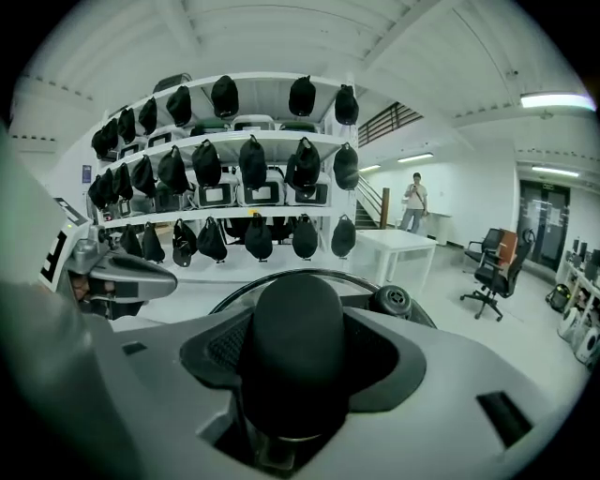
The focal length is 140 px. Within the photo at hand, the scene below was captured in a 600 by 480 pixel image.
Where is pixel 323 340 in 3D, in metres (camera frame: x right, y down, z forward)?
(0.016, 0.065, 0.078)

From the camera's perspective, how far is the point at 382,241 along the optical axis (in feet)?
3.818

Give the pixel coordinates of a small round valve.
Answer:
[394,301]

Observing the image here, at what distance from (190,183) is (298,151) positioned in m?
0.814

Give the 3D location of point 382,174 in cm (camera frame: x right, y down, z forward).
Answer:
(297.7, -230.2, 434.5)

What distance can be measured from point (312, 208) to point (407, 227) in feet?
9.703

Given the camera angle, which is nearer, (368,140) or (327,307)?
(327,307)

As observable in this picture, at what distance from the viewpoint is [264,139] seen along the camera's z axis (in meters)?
0.653

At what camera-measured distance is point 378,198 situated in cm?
403.5

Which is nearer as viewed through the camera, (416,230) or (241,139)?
(241,139)

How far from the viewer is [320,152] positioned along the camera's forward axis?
92.6 centimetres

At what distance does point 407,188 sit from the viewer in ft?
8.290

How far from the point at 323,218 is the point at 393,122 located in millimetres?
3979

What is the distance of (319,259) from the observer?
1127 mm

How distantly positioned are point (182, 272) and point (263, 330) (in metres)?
1.040

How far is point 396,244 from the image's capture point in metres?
1.108

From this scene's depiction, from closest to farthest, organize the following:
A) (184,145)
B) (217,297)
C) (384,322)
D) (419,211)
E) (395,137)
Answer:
(384,322) < (184,145) < (217,297) < (419,211) < (395,137)

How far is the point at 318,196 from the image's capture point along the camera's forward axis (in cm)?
97.1
